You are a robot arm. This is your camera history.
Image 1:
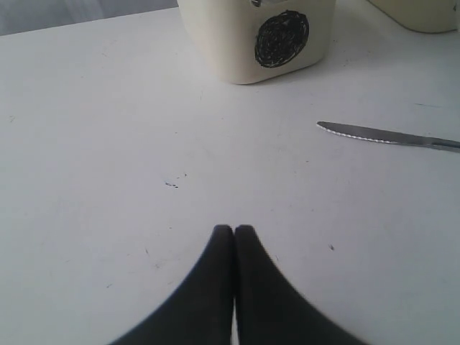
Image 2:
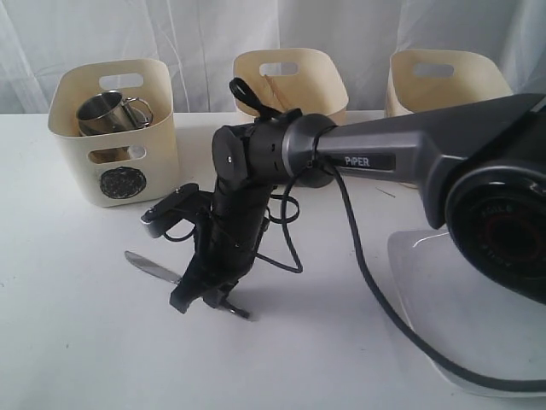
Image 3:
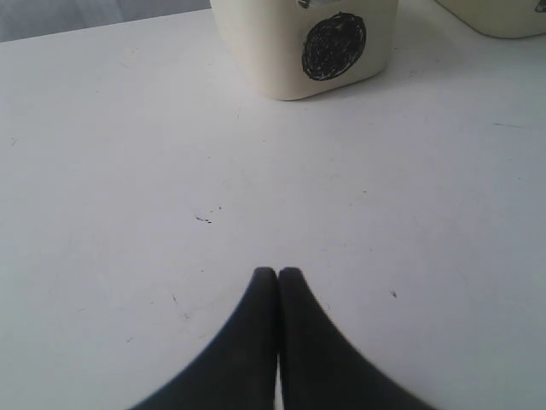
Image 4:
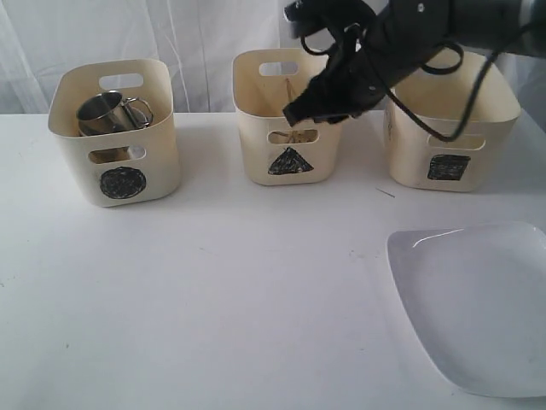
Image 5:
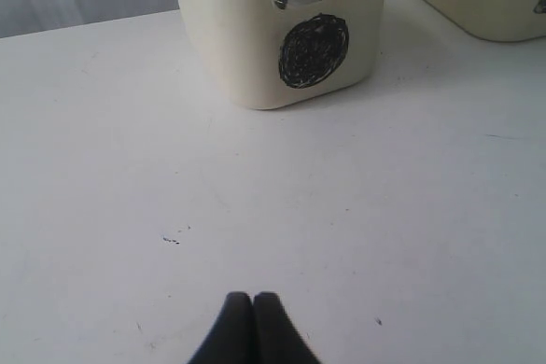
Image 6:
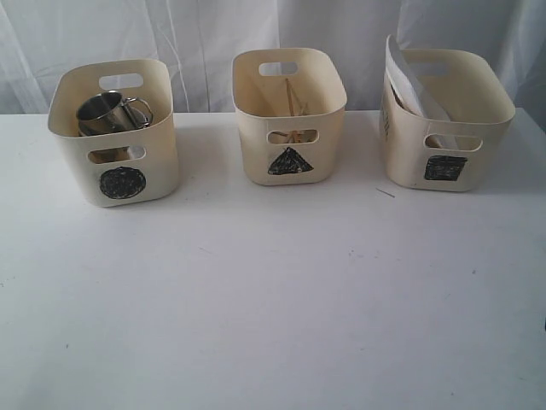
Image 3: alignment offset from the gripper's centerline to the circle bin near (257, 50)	Left by 1cm and up by 5cm
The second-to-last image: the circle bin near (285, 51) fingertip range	30cm
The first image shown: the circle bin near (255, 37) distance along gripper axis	29cm
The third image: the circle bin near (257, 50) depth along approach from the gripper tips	30cm
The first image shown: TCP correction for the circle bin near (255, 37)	Right by 3cm and up by 6cm
